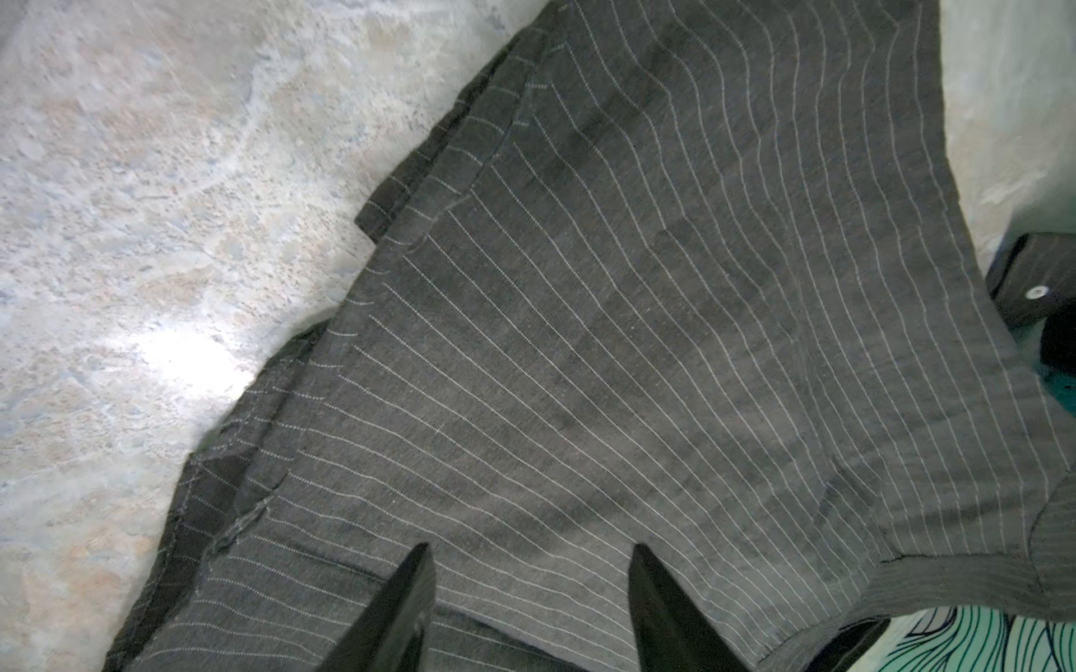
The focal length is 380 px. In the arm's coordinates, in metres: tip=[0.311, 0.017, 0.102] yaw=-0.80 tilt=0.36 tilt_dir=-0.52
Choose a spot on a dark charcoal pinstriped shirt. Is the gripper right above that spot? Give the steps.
Dark charcoal pinstriped shirt: pixel (667, 334)
Going straight down, the gripper lands at: (461, 396)
Gap right in the picture ≈ 0.104 m
Gap up in the picture ≈ 0.018 m
Picture right, in the arm's axes = (cos(yaw), sin(yaw)) = (cos(-0.80), sin(-0.80)) = (0.697, -0.717)
Picture up, in the arm's axes = (-sin(yaw), cos(yaw)) = (0.717, 0.697)
Move = gap right * picture right + gap up * picture up = 0.104 * (0.697, -0.717) + 0.018 * (0.717, 0.697) = (0.085, -0.062) m
New position = tip + move = (0.311, 0.017) + (0.085, -0.062) = (0.396, -0.045) m
Distance to move = sqrt(0.085^2 + (-0.062)^2) = 0.105 m
Lined up (within 0.02 m)? 0.105 >= 0.02, so no
